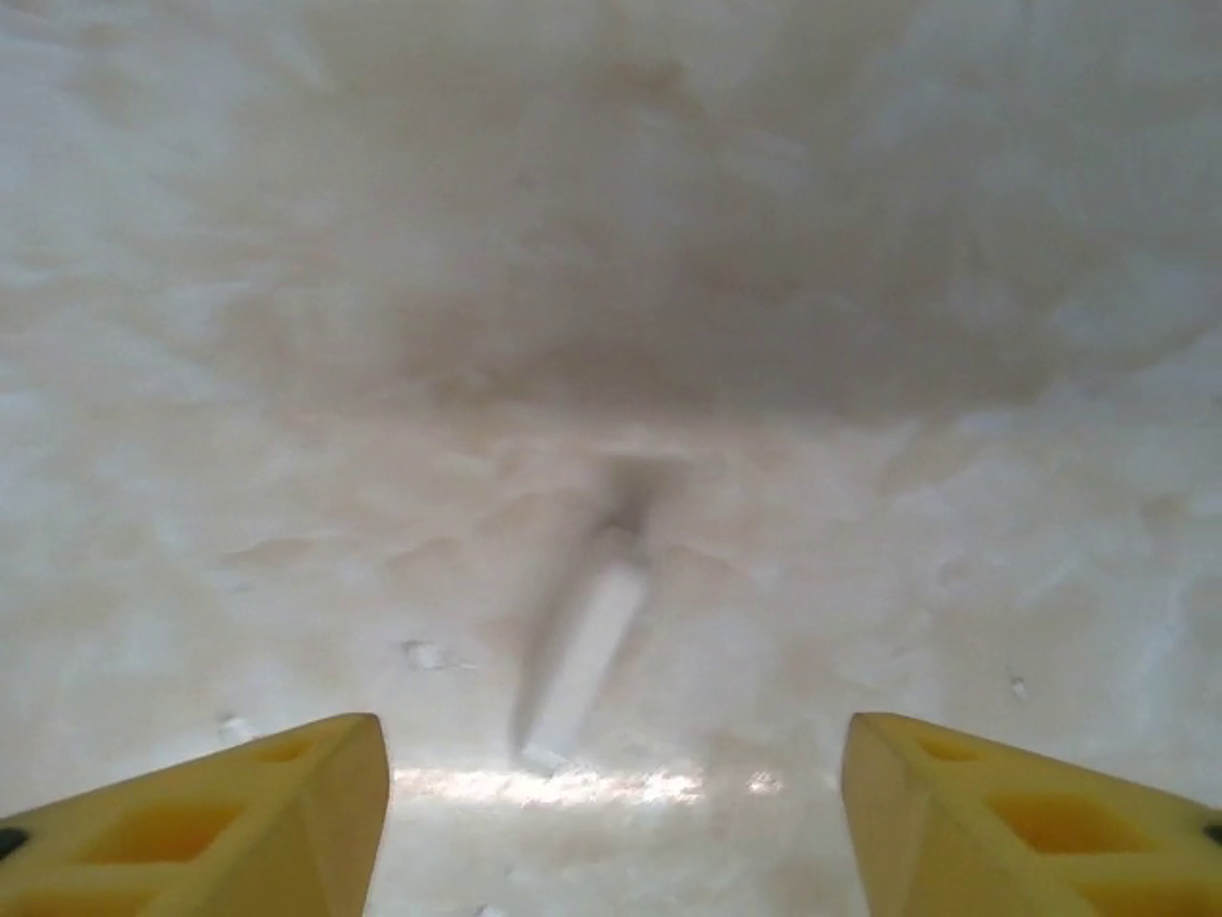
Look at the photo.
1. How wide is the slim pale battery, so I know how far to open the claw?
1.8 centimeters
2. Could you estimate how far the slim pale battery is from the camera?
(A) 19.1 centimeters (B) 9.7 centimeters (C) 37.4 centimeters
A
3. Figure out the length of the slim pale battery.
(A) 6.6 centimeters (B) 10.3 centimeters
A
